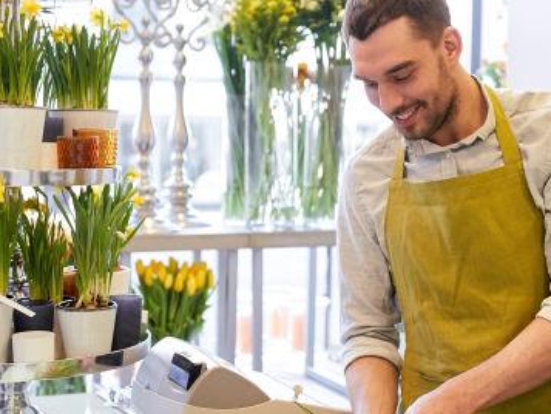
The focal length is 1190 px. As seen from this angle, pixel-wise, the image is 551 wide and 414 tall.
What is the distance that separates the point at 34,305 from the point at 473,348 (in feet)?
2.86

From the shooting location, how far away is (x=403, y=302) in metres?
2.50

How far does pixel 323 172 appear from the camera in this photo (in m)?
3.94

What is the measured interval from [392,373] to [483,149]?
50cm

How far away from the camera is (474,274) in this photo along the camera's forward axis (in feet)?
7.80

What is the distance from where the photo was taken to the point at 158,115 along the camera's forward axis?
470 centimetres

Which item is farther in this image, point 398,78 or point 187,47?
point 187,47

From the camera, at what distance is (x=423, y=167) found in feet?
8.14

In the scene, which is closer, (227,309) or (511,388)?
(511,388)

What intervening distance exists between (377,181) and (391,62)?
367mm

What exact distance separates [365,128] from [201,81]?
736 millimetres

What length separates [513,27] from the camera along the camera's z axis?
3425 millimetres

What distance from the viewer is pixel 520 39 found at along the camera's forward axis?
3.40 meters

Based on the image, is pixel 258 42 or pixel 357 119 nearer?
pixel 258 42

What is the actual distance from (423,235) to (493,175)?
0.19 m

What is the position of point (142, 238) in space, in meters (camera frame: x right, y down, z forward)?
(-0.40, 0.10, 3.60)

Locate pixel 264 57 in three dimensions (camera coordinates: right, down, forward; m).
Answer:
(-0.03, -0.47, 3.80)

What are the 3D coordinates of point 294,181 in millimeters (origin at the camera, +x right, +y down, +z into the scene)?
(62, -84, 3927)

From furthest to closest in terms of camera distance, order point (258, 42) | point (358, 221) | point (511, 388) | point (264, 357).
point (264, 357)
point (258, 42)
point (358, 221)
point (511, 388)

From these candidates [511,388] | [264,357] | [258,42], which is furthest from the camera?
[264,357]

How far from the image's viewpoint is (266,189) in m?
3.90

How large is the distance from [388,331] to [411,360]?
8cm

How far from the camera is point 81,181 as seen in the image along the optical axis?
2.40 meters
